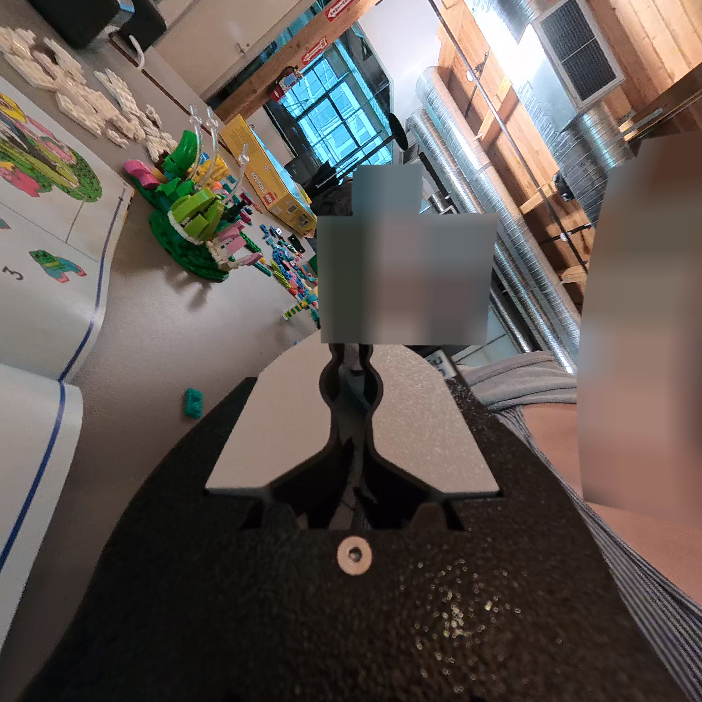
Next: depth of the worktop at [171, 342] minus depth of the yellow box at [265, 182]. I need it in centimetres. -45.0
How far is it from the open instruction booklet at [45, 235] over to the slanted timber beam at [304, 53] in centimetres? 405.2
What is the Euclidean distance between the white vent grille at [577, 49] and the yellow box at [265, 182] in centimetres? 274.9
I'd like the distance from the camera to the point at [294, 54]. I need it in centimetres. 292.2
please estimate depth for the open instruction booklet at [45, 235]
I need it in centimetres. 13.5
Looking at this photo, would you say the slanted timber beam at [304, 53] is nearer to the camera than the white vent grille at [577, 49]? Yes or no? No.
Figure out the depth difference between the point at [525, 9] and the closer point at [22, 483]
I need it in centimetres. 203.1
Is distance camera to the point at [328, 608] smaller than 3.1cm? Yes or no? No.
